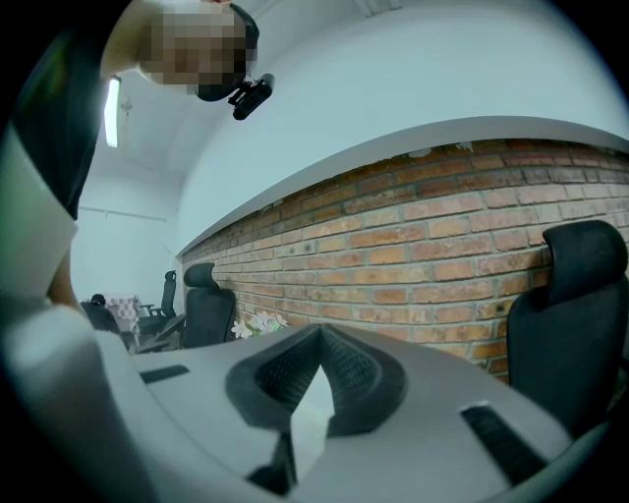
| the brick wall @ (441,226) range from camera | 33 cm |
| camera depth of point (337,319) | 49 cm |
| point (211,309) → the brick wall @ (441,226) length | 130 cm |
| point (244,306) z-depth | 83 cm |
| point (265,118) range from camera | 62 cm |
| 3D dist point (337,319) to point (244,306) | 63 cm |
